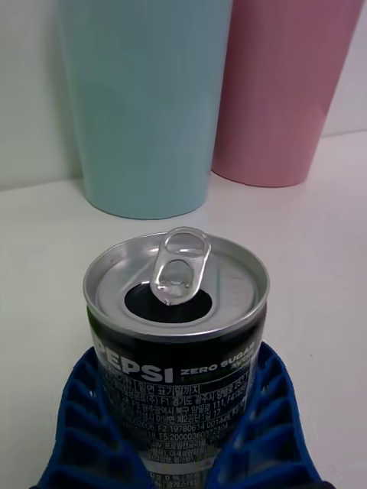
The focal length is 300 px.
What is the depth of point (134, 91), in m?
0.244
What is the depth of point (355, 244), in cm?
28.7
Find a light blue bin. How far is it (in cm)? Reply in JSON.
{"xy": [145, 97], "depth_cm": 24.7}
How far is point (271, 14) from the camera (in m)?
0.294
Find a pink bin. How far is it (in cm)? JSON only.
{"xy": [282, 75], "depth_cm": 32.0}
